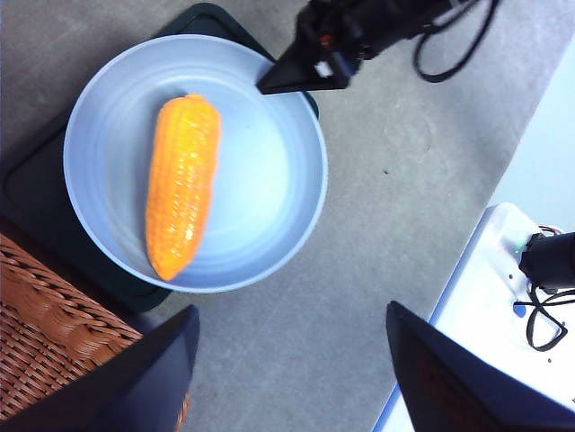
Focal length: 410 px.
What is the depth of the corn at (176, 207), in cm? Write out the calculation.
Real span ≈ 14.4 cm
Edge pixels: (167, 279), (193, 94)
Span in pixels = sqrt((193 - 167)^2 + (279 - 94)^2) = 187 px
Distance = focal length * real span / span in pixels = 410 * 14.4 / 187 = 31.6 cm
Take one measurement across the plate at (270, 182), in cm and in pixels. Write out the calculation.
Real span ≈ 20.7 cm
Edge pixels: (100, 70), (288, 258)
Span in pixels = sqrt((288 - 100)^2 + (258 - 70)^2) = 266 px
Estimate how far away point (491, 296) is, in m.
0.458
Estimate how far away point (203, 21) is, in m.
0.401
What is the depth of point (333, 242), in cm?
40.8
